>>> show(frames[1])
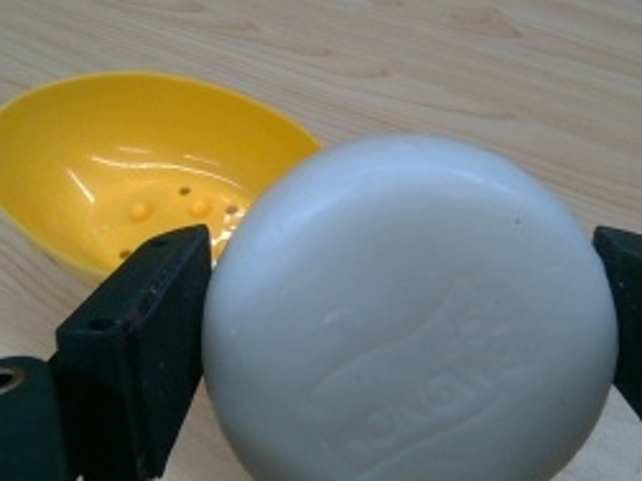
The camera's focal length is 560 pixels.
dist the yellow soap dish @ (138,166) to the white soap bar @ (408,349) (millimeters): 158
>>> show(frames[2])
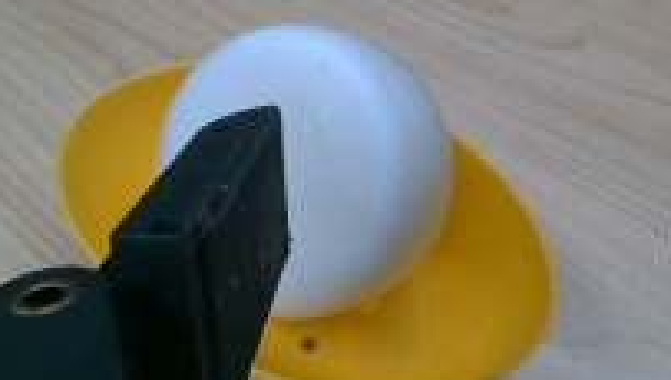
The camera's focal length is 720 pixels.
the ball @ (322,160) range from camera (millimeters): 148
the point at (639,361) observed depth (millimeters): 191
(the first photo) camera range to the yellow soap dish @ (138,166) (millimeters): 207
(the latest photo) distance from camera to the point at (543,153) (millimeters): 234
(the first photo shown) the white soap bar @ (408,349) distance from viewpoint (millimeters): 77
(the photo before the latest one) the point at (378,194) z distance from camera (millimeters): 76
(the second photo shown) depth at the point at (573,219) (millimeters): 218
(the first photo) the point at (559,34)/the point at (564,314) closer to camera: point at (564,314)
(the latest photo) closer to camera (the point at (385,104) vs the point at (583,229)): point at (385,104)
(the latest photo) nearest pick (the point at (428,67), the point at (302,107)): point at (302,107)
